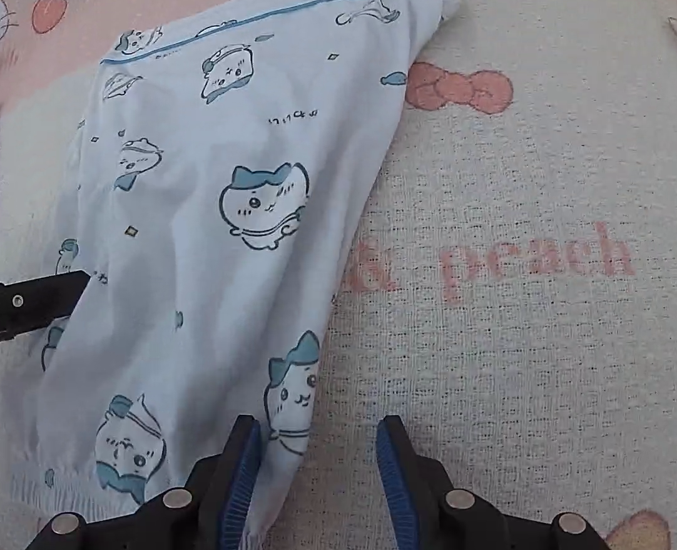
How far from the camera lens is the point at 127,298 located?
13.4cm

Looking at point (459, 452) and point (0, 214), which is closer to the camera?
point (459, 452)

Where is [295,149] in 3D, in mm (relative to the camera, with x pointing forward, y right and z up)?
(137, -15, 47)

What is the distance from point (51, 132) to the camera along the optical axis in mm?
229

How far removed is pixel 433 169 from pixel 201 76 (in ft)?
0.42

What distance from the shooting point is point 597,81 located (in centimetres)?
14.9

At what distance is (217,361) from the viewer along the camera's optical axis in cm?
11.5

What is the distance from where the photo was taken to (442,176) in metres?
0.14

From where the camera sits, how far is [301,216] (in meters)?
0.13

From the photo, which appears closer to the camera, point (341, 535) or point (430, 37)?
point (341, 535)

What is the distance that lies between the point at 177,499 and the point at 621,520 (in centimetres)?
14.4

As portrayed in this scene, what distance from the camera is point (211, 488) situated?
0.238ft

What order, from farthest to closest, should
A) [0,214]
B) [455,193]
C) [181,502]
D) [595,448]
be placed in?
[0,214] → [455,193] → [595,448] → [181,502]

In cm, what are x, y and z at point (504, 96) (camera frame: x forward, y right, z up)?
(15.2, 7.6, 8.5)

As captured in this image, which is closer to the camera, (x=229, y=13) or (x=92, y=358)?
(x=92, y=358)

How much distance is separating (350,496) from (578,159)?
16.0 cm

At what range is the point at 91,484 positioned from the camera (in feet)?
0.39

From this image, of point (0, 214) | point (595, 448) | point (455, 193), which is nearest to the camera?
point (595, 448)

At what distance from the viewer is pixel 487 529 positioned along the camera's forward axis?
0.06 meters

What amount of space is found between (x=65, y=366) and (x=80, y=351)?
0.040ft

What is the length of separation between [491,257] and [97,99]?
243 mm

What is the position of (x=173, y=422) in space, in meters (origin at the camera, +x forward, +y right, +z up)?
(0.110, -0.054, -0.047)

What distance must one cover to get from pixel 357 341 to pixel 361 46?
0.13 m
